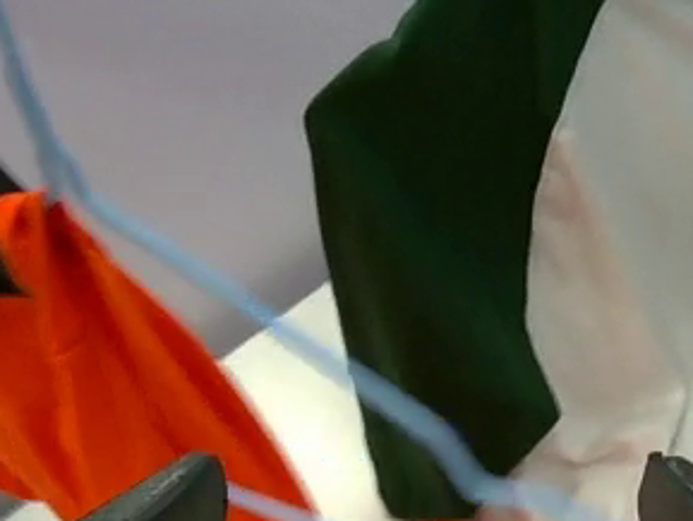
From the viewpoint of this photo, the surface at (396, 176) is 50cm away.
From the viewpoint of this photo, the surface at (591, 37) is 49cm away.
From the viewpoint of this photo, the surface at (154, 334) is 32cm away.
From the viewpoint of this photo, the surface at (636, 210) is 53cm away.
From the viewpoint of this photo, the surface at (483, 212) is 52cm away.
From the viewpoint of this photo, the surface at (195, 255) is 85cm away.
